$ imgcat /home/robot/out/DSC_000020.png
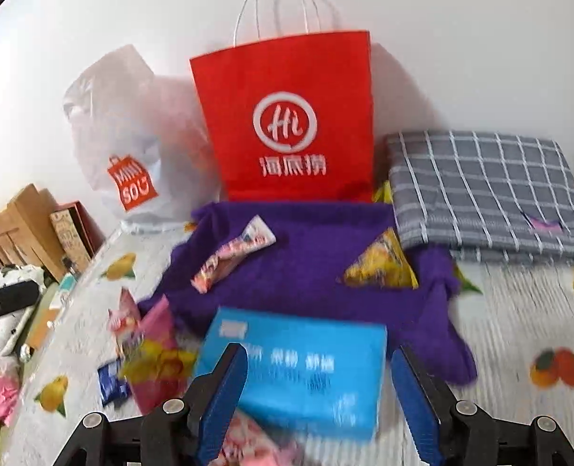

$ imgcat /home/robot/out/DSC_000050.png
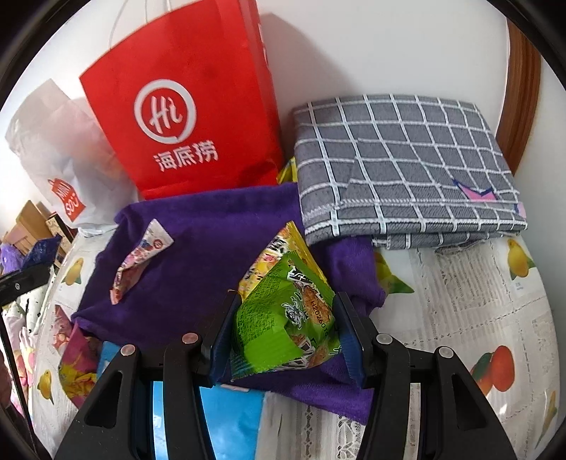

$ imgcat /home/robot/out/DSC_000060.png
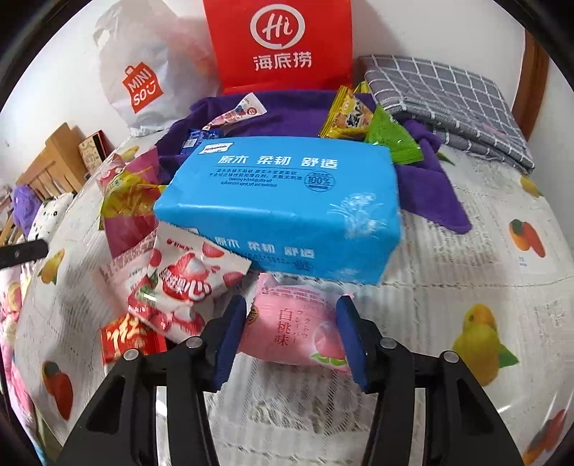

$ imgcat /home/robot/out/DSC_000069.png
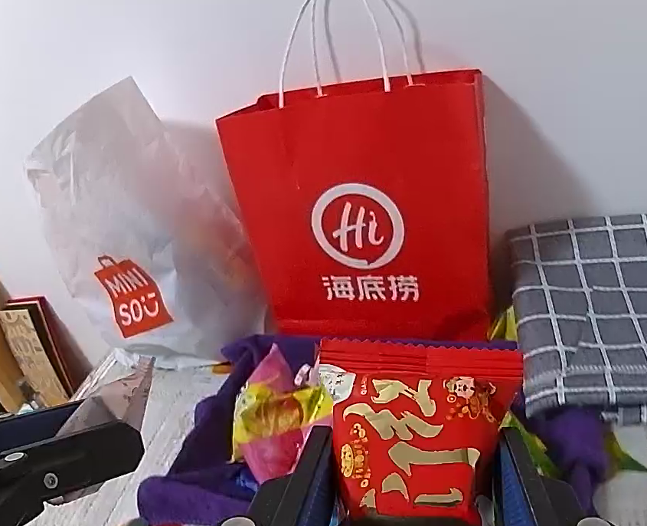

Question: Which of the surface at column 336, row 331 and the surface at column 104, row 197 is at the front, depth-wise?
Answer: Closer: the surface at column 104, row 197

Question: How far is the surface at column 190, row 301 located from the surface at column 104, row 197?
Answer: It's about 14.2 centimeters.

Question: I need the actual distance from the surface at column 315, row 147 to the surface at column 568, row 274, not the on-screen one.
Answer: Roughly 27.3 centimeters.

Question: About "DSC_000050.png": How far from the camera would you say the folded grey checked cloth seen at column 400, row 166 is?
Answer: About 21.5 centimeters from the camera.

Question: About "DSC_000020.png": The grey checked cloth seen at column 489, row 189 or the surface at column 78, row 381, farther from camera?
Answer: The farther one is the grey checked cloth seen at column 489, row 189.

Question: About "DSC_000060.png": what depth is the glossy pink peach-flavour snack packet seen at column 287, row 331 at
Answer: The glossy pink peach-flavour snack packet seen at column 287, row 331 sits about 9.6 centimeters away.

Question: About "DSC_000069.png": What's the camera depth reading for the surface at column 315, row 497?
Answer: Looks like 8.9 centimeters.

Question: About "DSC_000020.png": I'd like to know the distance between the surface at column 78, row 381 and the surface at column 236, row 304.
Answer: ~25.1 centimeters

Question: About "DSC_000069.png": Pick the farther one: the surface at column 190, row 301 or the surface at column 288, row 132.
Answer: The surface at column 190, row 301 sits farther back.

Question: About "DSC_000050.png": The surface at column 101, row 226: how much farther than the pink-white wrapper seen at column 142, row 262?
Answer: 8.1 centimeters more distance.

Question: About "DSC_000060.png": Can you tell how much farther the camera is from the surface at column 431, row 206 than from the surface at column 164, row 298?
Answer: The surface at column 431, row 206 is farther by 4.5 centimeters.

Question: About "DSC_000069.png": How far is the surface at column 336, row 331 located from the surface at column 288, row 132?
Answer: Close to 21.0 centimeters.

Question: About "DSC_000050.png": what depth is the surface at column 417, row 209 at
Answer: 18.4 centimeters from the camera.

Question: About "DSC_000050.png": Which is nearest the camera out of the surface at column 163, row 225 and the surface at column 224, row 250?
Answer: The surface at column 224, row 250 is the nearer one.

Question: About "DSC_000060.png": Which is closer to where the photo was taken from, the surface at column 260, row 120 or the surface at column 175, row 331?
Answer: That's the surface at column 175, row 331.

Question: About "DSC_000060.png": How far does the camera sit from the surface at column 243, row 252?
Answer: Approximately 14.2 centimeters.

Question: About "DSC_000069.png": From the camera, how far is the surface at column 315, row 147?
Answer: It's roughly 39.3 centimeters from the lens.

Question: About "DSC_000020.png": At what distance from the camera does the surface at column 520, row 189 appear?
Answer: I'd say 34.3 centimeters.

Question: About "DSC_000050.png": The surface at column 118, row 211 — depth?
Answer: 29.0 centimeters or so.

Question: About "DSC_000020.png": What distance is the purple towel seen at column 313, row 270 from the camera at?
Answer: Its depth is about 35.7 centimeters.

